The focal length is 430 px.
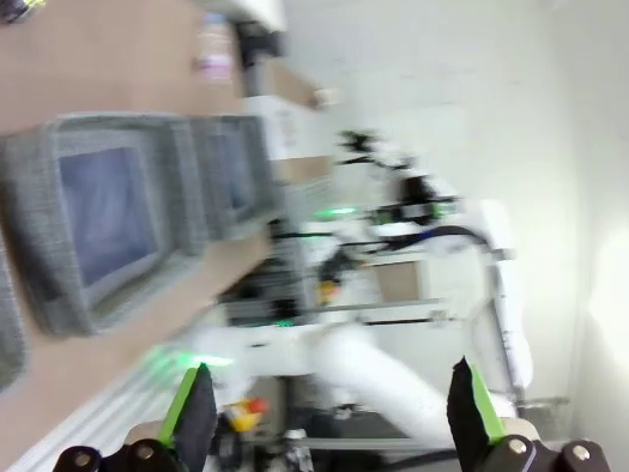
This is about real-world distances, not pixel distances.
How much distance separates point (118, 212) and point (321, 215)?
1.94 meters

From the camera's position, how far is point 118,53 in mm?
567

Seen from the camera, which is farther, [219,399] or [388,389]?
[219,399]

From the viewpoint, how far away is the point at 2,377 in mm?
276

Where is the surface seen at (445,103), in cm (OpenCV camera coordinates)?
(106.7, -109.2, 335.3)

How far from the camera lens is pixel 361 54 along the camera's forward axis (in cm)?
342.0

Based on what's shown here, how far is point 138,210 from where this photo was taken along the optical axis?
1.939 ft

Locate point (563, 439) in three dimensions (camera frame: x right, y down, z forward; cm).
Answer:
(230.3, 182.7, 322.0)

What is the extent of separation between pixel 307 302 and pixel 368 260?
88.0 centimetres

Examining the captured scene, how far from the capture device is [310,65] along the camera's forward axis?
3529mm

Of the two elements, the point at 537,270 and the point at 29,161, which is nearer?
the point at 29,161

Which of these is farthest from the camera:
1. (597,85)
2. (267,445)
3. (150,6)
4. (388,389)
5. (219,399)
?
(597,85)

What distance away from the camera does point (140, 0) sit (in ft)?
2.04

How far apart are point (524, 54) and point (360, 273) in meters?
2.29

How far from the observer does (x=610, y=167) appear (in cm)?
248.7

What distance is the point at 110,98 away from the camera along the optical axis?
0.55 metres

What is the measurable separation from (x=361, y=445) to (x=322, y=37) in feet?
10.75

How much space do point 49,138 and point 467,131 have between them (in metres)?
3.46

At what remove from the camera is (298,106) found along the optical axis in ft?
7.44

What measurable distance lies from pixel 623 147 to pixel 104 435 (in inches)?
117.29

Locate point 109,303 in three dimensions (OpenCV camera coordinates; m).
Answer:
(-0.246, 0.079, 0.479)

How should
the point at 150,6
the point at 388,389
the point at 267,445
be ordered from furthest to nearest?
the point at 267,445 → the point at 388,389 → the point at 150,6

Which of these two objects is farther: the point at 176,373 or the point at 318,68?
the point at 318,68
